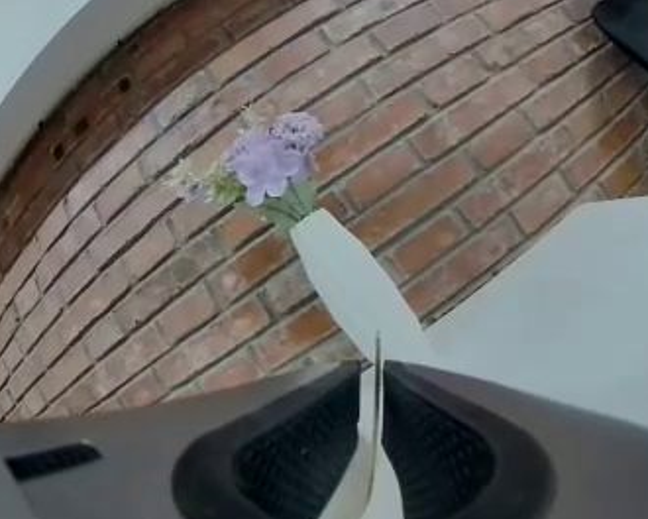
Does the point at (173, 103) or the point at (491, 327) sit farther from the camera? point at (173, 103)
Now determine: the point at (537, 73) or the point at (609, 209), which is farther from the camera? point at (537, 73)
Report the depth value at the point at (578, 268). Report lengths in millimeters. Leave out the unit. 255
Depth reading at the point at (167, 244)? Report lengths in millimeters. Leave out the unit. 457
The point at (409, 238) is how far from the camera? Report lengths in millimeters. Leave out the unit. 407
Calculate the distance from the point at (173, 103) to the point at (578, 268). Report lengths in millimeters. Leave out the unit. 623
